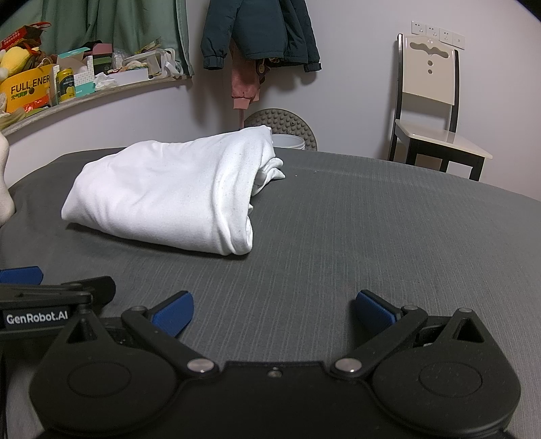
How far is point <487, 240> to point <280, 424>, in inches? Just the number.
9.9
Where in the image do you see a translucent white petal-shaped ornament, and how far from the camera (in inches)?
translucent white petal-shaped ornament not found
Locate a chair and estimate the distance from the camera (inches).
<429, 101>, 39.6 in
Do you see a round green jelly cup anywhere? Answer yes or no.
no
